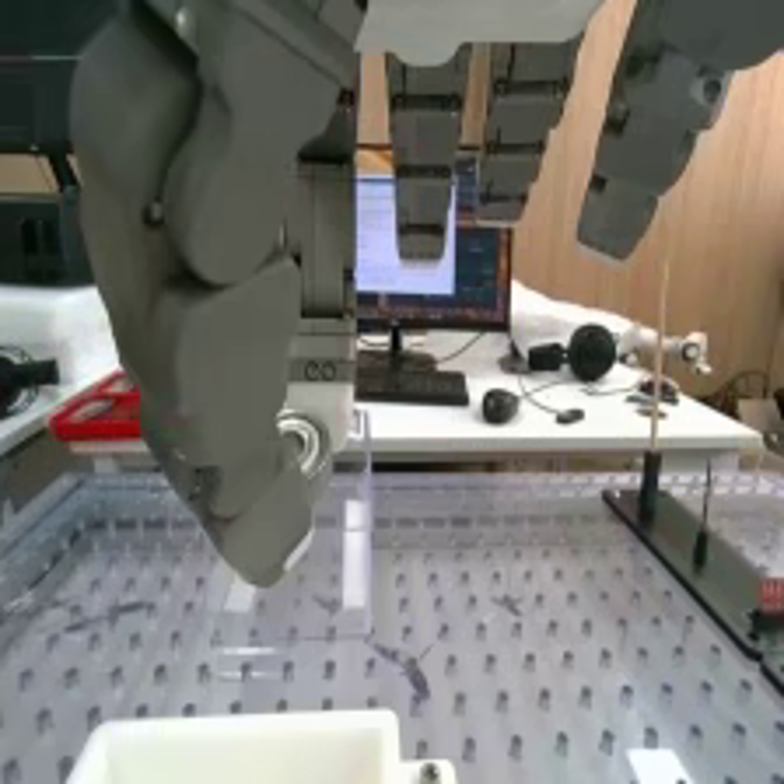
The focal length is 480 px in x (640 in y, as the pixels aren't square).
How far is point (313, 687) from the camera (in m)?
0.27
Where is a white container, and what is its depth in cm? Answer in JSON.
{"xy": [358, 747], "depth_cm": 17.6}
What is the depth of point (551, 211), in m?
2.56
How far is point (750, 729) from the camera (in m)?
0.26
